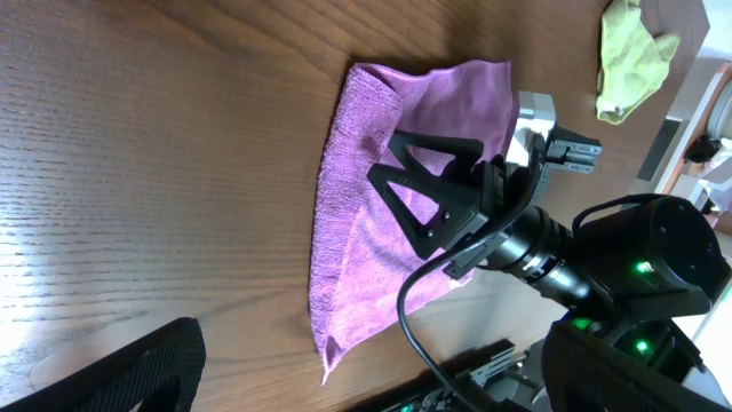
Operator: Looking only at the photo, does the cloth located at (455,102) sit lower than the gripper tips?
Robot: no
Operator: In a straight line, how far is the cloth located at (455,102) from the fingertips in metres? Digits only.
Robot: 0.323
